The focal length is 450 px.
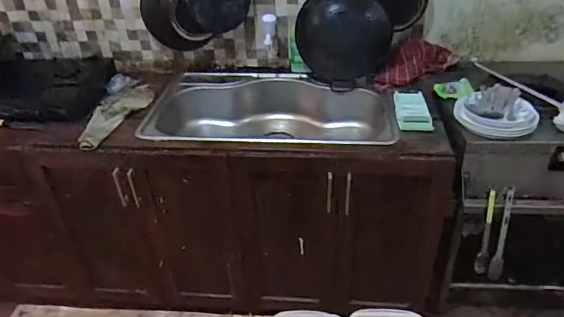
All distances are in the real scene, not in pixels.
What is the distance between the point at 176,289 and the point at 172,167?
1.712 feet

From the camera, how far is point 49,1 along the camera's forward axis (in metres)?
1.777

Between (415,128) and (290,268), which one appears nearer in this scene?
(415,128)

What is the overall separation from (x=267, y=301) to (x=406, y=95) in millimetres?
908

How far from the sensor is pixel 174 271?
5.646 ft

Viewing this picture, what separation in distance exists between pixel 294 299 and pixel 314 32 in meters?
0.981

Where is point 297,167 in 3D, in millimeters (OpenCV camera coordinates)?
(51, 32, 1521)

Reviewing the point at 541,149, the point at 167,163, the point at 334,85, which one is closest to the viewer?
the point at 541,149

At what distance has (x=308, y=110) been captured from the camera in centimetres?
177.8

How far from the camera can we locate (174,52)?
180.7 cm

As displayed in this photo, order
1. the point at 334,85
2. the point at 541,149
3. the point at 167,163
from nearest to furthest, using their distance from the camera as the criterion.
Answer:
the point at 541,149 < the point at 167,163 < the point at 334,85

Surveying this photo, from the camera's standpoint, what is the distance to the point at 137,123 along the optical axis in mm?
1490

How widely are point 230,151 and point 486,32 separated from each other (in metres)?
1.020

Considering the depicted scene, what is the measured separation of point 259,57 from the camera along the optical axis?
177.9 centimetres

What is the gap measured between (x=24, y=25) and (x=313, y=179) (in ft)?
4.461

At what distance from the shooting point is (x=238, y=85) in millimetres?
1736

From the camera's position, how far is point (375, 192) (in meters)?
1.437

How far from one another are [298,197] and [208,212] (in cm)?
34.4

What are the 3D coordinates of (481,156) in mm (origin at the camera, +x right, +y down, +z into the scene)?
(587, -5, 1312)

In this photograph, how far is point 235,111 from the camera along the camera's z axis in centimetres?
179.4

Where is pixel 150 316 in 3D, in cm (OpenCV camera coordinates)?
(-21.9, 26.4, 74.4)

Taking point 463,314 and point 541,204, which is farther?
point 463,314
